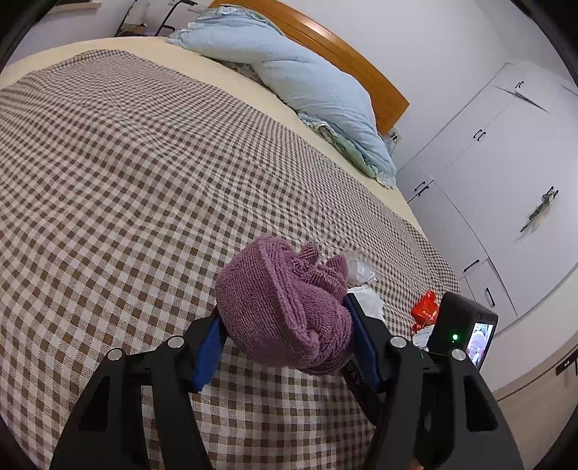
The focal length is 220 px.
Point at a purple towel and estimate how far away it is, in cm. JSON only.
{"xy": [281, 310], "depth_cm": 8.5}
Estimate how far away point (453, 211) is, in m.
1.247
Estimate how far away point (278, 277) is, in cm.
9.4
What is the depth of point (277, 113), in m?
0.669
